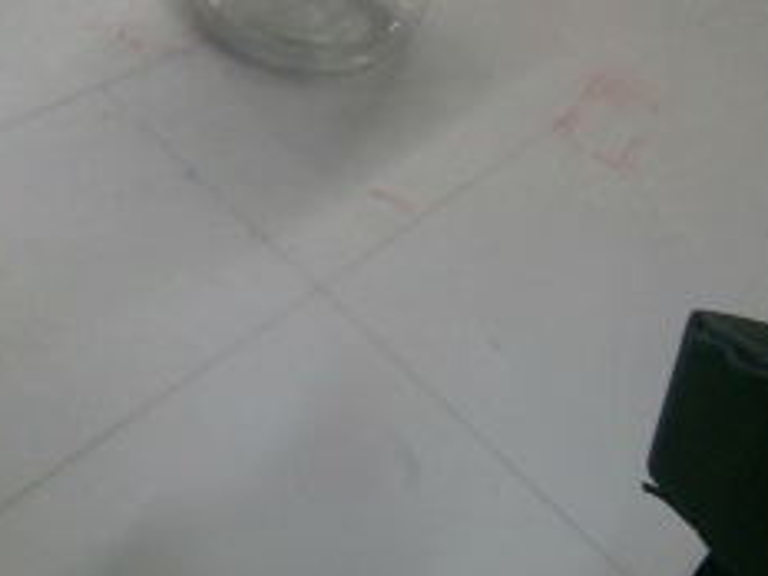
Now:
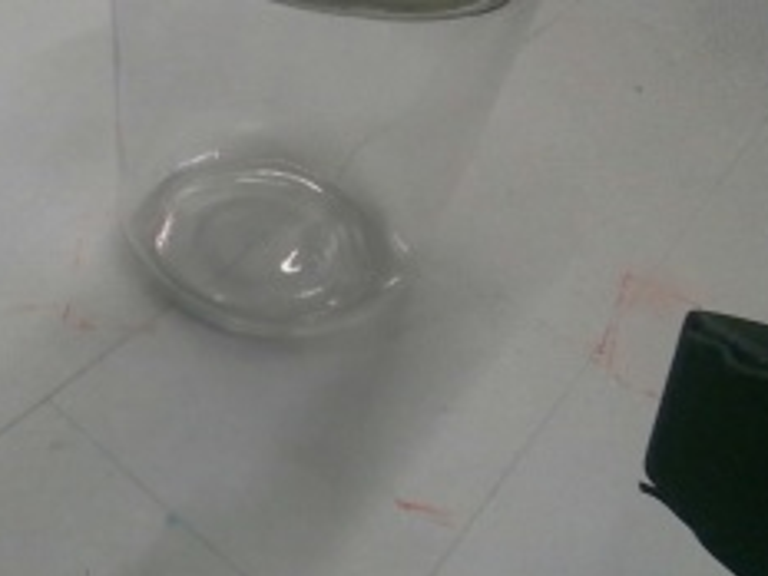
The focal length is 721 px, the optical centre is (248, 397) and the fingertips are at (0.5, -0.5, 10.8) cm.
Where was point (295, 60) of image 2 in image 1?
out of view
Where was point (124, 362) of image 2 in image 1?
[165, 73]
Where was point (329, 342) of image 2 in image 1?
[336, 78]
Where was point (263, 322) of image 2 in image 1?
[282, 57]
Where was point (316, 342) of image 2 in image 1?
[325, 77]
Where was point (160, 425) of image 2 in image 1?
[189, 115]
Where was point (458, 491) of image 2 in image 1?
[422, 191]
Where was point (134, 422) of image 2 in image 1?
[168, 110]
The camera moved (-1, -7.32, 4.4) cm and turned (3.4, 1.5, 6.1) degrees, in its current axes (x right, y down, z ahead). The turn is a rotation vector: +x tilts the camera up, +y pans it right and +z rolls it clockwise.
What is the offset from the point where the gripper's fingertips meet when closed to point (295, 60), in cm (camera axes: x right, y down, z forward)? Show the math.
Same point in image 1: out of view, so can't triangulate
Depth ≈ 19.9 cm
Right of the camera = (x − centre x) × depth / focal length = (295 − 248) × 19.9 / 721 = 1.3 cm
Down from the camera = (y − centre y) × depth / focal length = (60 − 397) × 19.9 / 721 = -9.3 cm
From the fingertips = (right, down, depth) − fingertips = (1.3, -9.3, 19.9) − (0.5, -0.5, 10.8) = (0.8, -8.8, 9.1) cm
Would closing now pinch that exact spot? no
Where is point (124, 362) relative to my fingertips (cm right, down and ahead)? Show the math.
Same point in image 1: (165, 73)
Lens distortion: small
With the camera's turn undone = (165, 73) rotated by (-3.4, -1.5, -6.1) degrees = (117, 133)
Shift in y = 133 − 362 = -229 px
Pixels from centre = 133 − 397 = -264 px
Depth = (focal length × move down − pixels from centre × move ahead) / shift = (721 × (-7.32) − (-264) × 4.4) / (-229) = (-5277.72 − (-1161.6)) / (-229) = -4116.12 / (-229) = 18.0 cm
Right of the camera = (x − centre x) × depth / focal length = (124 − 248) × 18.0 / 721 = -3.1 cm
Down from the camera = (y − centre y) × depth / focal length = (362 − 397) × 18.0 / 721 = -0.9 cm
From the fingertips = (right, down, depth) − fingertips = (-3.1, -0.9, 18.0) − (0.5, -0.5, 10.8) = (-3.6, -0.4, 7.2) cm
Would closing now pinch that exact spot? no
